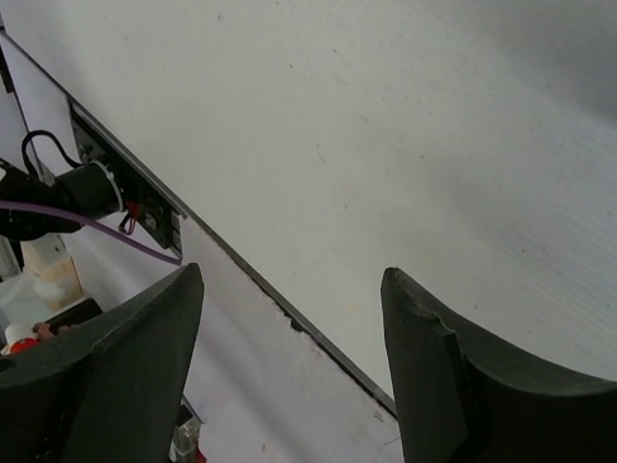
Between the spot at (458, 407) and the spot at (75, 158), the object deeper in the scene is the spot at (75, 158).
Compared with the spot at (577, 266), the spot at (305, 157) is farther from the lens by 10.3 centimetres.
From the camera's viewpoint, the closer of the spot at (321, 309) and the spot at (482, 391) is the spot at (482, 391).
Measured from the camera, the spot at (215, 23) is 31.6 centimetres away.
